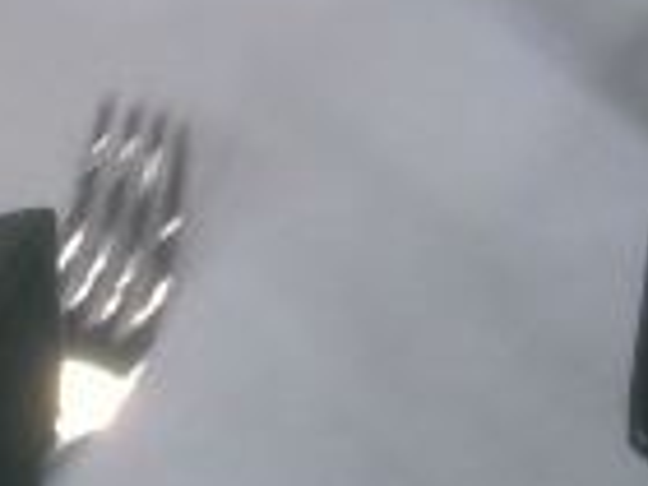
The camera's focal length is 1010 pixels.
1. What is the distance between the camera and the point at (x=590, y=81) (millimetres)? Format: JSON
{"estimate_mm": 203}
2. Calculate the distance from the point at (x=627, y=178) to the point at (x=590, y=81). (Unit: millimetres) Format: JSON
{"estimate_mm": 21}
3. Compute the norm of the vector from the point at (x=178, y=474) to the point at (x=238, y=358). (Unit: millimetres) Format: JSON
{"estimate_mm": 24}
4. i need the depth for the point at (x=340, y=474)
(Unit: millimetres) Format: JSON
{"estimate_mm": 183}
